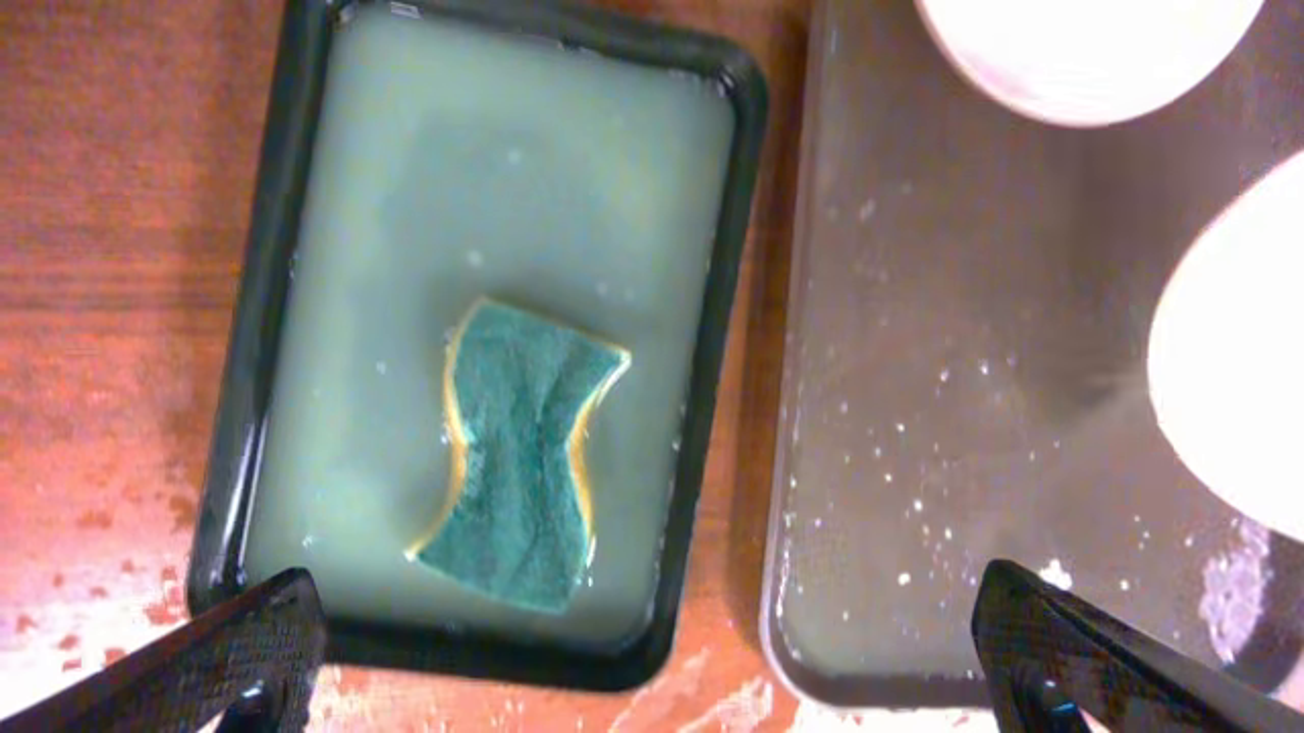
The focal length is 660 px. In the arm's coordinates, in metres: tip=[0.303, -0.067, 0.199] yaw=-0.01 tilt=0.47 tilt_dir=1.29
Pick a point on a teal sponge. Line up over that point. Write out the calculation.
Teal sponge: at (518, 453)
Going straight down, the gripper lands at: (589, 442)
Offset right in the image ≈ -0.030 m
Offset up in the image ≈ -0.002 m
Image right, in the arm's axes = (cos(yaw), sin(yaw)) = (cos(-0.01), sin(-0.01)) = (1.000, -0.010)
Image up, in the arm's axes = (-sin(yaw), cos(yaw)) = (0.010, 1.000)
Move = offset right * image right + offset up * image up = -0.030 * (1.000, -0.010) + (-0.002) * (0.010, 1.000) = (-0.030, -0.002) m
Target = tip + move = (0.303, -0.067) + (-0.030, -0.002) = (0.273, -0.069) m
Length of the move = sqrt((-0.030)^2 + (-0.002)^2) = 0.030 m
Lined up before moving (within 0.02 m)? 0.030 >= 0.02, so no
